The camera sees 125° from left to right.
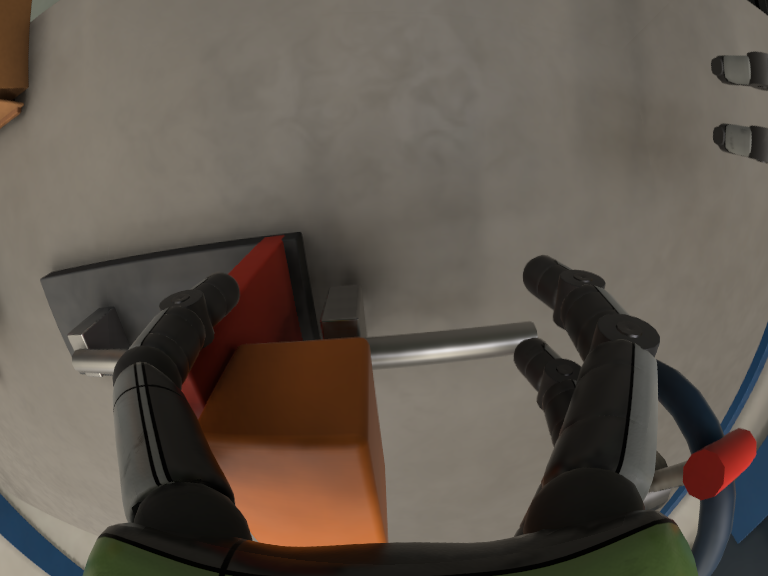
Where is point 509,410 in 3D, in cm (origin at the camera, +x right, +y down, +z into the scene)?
(13.4, 13.0, 34.4)

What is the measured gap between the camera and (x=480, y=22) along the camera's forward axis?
0.649 feet

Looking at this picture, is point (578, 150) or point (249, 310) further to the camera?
point (578, 150)

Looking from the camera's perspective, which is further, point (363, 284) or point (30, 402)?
point (30, 402)

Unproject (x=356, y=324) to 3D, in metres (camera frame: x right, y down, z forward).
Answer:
(-0.016, 0.022, 0.209)

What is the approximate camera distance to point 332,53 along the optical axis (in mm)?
207

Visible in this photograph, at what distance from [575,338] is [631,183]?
253 millimetres

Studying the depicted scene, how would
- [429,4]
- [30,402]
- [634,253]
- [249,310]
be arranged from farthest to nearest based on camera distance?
[30,402]
[634,253]
[429,4]
[249,310]

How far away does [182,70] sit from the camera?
0.202 metres

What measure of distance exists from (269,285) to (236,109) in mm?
136

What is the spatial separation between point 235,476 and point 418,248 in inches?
8.18

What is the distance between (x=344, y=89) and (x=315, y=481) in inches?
9.19

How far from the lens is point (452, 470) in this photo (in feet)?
1.254

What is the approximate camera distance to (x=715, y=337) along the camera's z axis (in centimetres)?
32.6

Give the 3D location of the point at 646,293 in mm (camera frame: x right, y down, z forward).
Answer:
(270, 6, 292)

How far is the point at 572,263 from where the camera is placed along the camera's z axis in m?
0.277

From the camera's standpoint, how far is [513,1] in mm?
189

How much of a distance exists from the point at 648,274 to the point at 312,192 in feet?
1.064

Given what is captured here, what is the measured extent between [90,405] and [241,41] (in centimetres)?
46.8

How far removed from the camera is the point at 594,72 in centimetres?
21.0

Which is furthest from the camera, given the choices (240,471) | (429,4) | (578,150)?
(578,150)

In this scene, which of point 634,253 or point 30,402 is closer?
point 634,253

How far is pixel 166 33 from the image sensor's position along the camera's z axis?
0.187 metres
